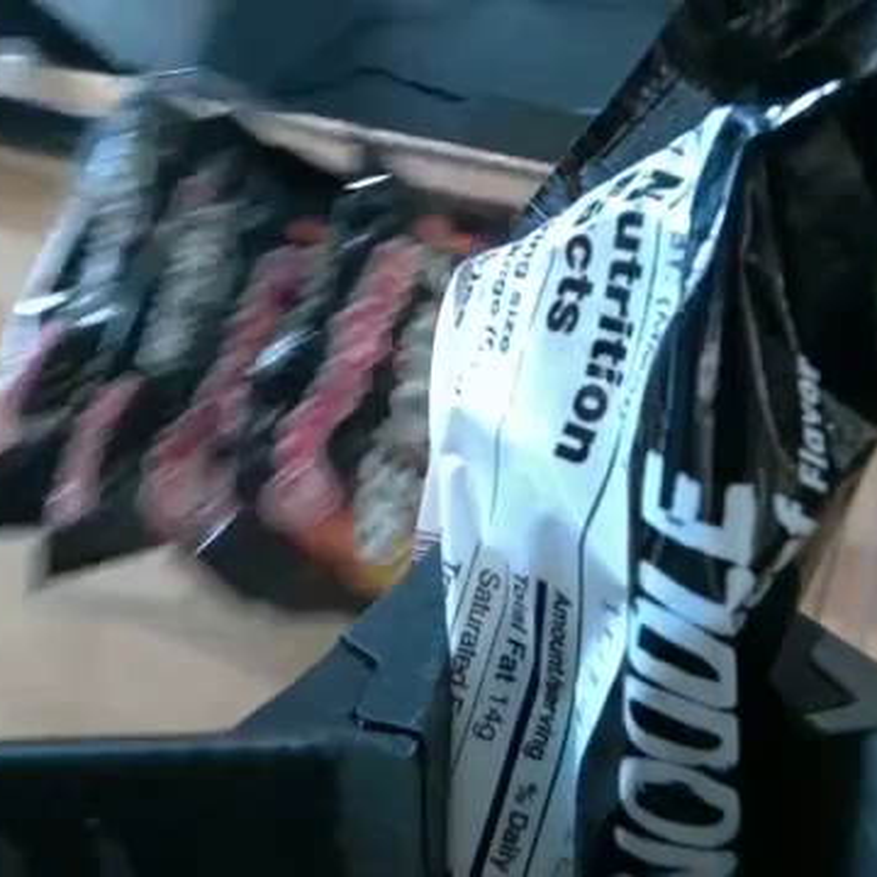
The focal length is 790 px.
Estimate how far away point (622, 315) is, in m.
0.07
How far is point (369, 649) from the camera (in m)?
0.07
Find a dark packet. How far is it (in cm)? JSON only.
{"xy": [257, 196], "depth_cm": 23.9}
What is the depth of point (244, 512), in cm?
22.7
